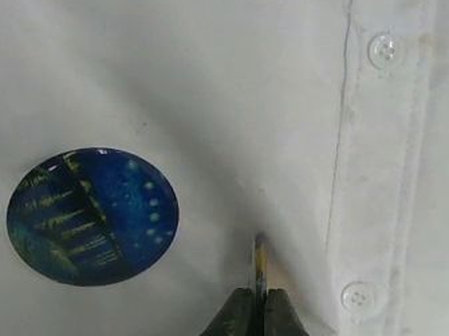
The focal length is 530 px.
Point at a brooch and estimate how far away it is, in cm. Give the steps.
Position in the image: (93, 216)
Opposite edges: (6, 216), (178, 216)
Size in the image = 178 − 6 = 172 px
True size ≈ 4.8 cm
Depth = focal length × true size / size in the image = 530 × 4.8 / 172 = 14.8 cm
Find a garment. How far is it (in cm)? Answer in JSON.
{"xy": [118, 28], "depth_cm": 14.1}
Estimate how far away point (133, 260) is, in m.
0.156
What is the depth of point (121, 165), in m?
0.149
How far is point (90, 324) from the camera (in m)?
0.159
